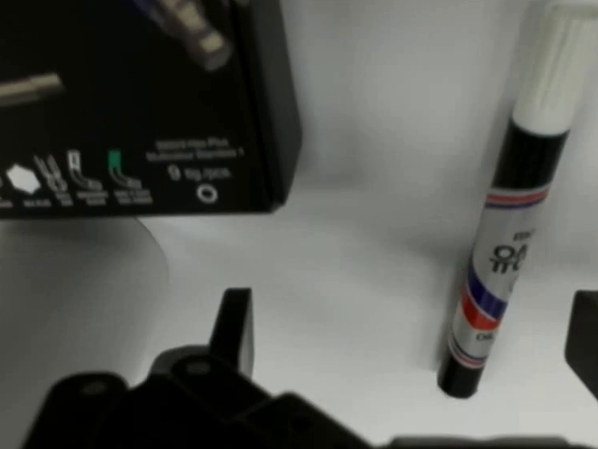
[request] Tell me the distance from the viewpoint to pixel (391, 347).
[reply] 22.8cm.
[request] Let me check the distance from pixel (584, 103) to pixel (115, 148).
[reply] 12.0cm.
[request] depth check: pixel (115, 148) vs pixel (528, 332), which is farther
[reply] Pixel (528, 332).
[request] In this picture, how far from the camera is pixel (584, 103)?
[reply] 15.3cm.
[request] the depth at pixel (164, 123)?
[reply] 14.0cm.
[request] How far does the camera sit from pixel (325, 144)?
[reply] 17.2cm.
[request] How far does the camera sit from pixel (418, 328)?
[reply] 21.9cm.
